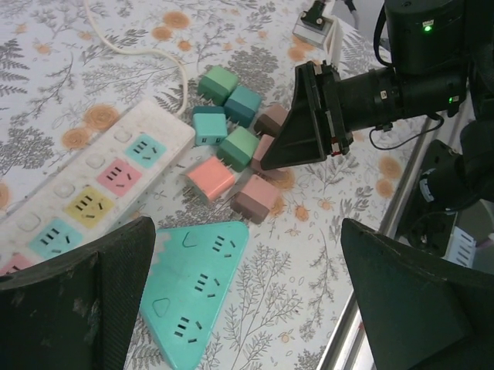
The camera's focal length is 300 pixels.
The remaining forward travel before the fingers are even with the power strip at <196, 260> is 52mm.
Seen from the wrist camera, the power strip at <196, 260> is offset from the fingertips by 48mm left.
